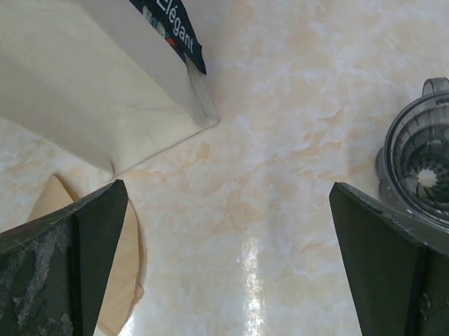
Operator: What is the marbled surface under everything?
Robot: Tabletop
Operator: Tell me if the grey dripper at [448, 162] is further right than the fingers. Return a boolean.
Robot: True
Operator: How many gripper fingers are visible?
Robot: Two
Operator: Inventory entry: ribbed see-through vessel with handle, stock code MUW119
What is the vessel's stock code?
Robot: The vessel's stock code is MUW119.
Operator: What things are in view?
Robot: Pale bag-like item, brown papery piece, ribbed see-through vessel, gripper fingers
